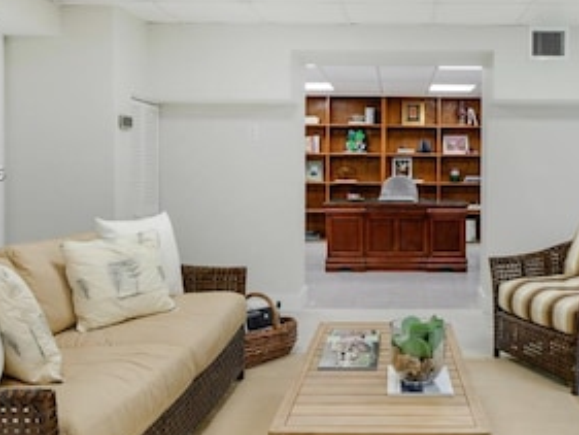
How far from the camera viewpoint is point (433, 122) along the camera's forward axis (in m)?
10.3

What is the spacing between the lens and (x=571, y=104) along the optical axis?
510cm

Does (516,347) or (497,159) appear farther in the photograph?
(497,159)

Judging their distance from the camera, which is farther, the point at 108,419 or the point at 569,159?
the point at 569,159

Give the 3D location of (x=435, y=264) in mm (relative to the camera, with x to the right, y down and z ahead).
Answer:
(1869, 594, 7724)

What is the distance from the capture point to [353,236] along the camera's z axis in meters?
7.93

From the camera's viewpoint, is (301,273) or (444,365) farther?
(301,273)

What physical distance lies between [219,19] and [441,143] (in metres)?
6.05

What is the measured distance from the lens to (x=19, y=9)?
4.46 m

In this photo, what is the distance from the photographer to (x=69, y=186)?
5019mm

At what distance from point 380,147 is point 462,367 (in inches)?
314

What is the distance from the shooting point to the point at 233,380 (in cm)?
385

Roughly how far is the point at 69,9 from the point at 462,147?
23.1ft

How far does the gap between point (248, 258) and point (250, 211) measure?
0.43 meters

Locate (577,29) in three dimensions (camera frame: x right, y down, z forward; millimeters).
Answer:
(2430, -1583, 4834)

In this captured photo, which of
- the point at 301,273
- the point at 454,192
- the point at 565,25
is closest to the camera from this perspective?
the point at 565,25

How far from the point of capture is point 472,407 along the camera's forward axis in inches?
90.0

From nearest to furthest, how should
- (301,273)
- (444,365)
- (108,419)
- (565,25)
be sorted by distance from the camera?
(108,419)
(444,365)
(565,25)
(301,273)

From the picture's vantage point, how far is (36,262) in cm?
331

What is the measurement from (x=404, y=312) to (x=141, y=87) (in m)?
2.98

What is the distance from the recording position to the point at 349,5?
4.47 metres

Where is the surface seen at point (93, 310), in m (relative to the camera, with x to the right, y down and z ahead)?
(-0.93, 0.44, 3.33)

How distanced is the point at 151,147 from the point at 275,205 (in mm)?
1166
